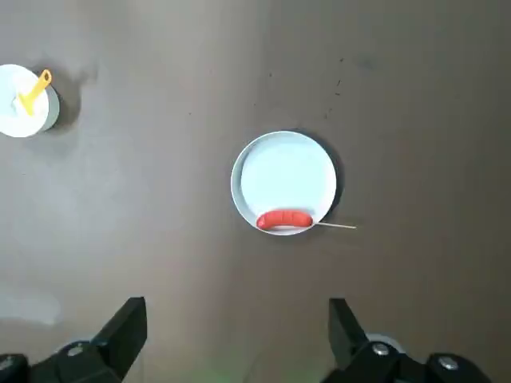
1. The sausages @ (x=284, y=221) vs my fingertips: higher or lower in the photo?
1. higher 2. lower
1. higher
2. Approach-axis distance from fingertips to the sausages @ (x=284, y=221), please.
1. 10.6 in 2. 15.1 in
2. 15.1 in
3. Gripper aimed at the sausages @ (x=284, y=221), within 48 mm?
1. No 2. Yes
1. No
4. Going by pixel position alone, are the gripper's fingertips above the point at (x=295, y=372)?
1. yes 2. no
1. yes
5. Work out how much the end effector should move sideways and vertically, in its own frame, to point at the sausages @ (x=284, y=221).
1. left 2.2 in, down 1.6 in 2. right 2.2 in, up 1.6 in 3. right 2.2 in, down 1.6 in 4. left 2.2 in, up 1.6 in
3. right 2.2 in, down 1.6 in
